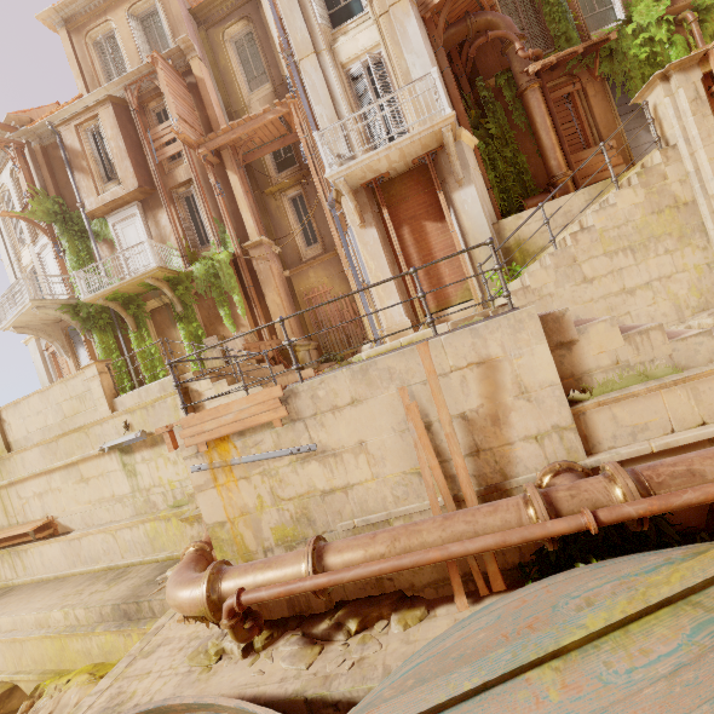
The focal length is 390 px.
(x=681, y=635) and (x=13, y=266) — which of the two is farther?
(x=13, y=266)

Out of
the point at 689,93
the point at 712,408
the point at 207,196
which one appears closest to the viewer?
the point at 712,408

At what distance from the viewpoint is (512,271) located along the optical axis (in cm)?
990

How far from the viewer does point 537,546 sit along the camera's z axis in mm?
4957

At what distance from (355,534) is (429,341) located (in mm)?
2871

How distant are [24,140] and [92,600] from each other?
1916cm

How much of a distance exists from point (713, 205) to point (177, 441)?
9.99 m

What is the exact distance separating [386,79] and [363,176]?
3.28 m

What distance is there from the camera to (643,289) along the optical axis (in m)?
7.27

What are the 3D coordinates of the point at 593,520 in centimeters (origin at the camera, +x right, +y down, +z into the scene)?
(236, 164, 384)

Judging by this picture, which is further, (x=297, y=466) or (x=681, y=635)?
(x=297, y=466)

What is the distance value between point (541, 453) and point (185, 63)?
19453 mm

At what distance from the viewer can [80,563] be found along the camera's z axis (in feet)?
38.6

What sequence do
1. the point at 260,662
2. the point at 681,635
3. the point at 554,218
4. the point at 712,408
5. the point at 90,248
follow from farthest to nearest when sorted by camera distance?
the point at 90,248 > the point at 554,218 > the point at 260,662 > the point at 712,408 > the point at 681,635

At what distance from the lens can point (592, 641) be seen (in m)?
2.85

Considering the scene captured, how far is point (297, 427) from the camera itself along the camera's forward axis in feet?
18.0

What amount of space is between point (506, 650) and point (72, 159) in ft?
71.5

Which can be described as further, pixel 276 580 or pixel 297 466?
pixel 297 466

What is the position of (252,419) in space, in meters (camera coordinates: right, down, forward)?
(-1.49, 0.89, 5.56)

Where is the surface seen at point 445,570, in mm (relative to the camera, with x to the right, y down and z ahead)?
(1201, 2879, 5207)

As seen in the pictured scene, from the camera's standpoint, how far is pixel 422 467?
199 inches

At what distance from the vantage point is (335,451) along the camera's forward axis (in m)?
5.41

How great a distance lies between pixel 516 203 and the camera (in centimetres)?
1126
